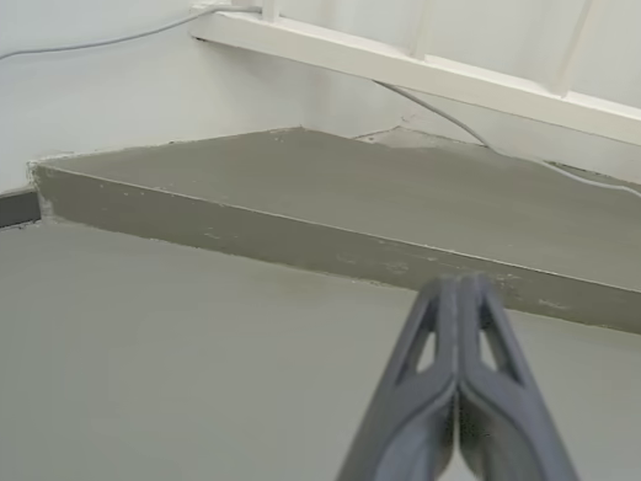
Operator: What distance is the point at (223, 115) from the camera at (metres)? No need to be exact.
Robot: About 0.88 metres
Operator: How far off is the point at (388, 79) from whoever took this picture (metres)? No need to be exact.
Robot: About 0.76 metres
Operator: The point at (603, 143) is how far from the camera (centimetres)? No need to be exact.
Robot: About 97 centimetres
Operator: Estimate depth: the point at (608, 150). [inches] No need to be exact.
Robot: About 38 inches
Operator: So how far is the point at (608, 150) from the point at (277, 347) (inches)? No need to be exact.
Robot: About 26 inches
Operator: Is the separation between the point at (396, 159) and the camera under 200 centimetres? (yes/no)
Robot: Yes
